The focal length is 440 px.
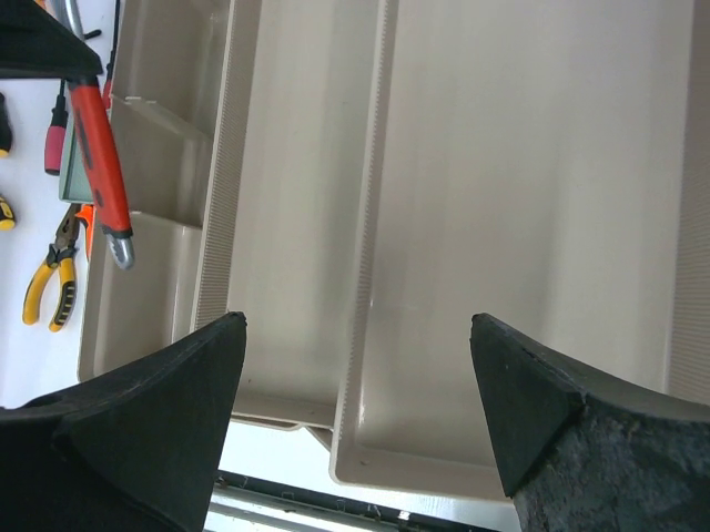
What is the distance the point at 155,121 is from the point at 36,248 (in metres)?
0.240

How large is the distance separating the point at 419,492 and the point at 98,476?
16.4 cm

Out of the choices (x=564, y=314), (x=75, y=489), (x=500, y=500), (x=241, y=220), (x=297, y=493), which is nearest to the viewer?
(x=75, y=489)

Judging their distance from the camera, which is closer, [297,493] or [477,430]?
[477,430]

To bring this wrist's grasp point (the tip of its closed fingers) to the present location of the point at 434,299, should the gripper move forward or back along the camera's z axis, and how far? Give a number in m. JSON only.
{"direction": "forward", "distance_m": 0.092}

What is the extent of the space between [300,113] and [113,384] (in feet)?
0.924

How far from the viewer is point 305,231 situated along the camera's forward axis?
1.060 ft

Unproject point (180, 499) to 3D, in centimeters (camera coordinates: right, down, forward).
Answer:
(-4.0, 5.1, 9.7)

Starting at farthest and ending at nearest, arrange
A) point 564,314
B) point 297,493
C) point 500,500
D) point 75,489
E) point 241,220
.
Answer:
point 297,493 > point 241,220 > point 564,314 > point 500,500 > point 75,489

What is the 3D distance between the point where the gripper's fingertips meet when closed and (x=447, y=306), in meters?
0.103

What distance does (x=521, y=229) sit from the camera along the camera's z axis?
235mm

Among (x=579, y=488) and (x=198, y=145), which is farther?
(x=198, y=145)

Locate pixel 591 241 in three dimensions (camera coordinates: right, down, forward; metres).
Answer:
(0.123, -0.016, 0.228)

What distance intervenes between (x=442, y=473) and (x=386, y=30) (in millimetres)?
246

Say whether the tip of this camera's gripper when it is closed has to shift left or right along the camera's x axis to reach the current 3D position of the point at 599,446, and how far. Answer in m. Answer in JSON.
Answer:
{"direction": "right", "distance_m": 0.039}

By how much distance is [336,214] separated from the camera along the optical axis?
0.319 meters

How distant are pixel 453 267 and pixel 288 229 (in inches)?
5.42

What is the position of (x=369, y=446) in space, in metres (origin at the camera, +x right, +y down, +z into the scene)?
(0.006, 0.097, 0.239)

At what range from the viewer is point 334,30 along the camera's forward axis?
327mm

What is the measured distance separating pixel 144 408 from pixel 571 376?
85 millimetres

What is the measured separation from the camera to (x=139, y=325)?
43.6cm

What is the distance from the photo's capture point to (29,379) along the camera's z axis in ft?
1.658

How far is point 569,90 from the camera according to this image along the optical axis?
234mm

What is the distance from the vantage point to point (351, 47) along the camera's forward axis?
32.3cm

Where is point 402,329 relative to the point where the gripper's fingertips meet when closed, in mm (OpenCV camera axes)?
(25, 14, 94)

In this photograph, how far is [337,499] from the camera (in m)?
0.443

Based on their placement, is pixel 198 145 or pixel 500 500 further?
pixel 198 145
